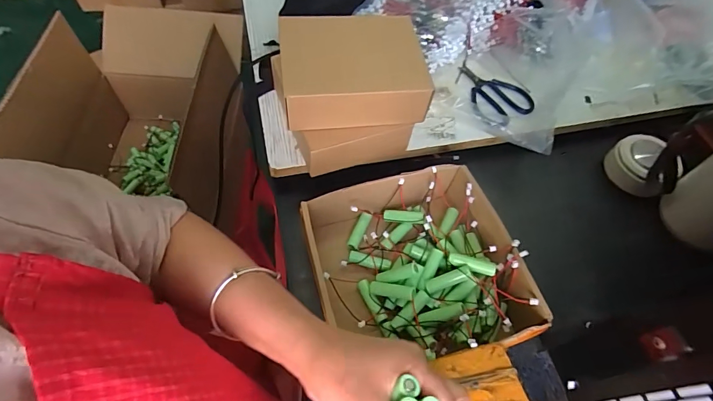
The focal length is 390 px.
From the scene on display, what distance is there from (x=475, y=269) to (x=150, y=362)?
31.0 centimetres

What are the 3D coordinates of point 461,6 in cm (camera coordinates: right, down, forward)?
(15.8, -29.2, 58.9)

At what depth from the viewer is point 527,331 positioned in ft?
1.193

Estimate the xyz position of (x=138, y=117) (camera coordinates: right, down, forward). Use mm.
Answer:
(-501, -191, 901)

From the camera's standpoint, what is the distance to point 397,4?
0.583 meters

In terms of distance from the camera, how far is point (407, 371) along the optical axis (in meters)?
0.246

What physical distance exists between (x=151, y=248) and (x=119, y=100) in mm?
696

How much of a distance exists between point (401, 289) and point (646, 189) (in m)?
0.360

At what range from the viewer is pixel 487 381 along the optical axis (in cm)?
30.9

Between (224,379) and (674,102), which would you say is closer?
(224,379)

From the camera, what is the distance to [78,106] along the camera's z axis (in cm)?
81.4

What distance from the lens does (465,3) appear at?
1.940 ft

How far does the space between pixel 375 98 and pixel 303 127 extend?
8.7 cm

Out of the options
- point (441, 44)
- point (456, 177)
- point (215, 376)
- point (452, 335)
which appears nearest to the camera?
point (215, 376)

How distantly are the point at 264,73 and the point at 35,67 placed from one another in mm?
515

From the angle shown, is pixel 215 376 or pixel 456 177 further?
pixel 456 177

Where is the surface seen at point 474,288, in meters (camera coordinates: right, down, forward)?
(0.125, 0.093, 0.413)

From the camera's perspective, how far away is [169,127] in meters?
0.897

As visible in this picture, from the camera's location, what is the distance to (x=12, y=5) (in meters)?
2.086

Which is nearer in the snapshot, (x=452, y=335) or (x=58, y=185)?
(x=58, y=185)

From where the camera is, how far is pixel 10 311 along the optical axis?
180mm

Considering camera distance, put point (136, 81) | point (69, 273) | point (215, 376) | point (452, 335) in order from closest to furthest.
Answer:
1. point (69, 273)
2. point (215, 376)
3. point (452, 335)
4. point (136, 81)

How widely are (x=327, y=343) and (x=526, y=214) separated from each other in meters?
0.365
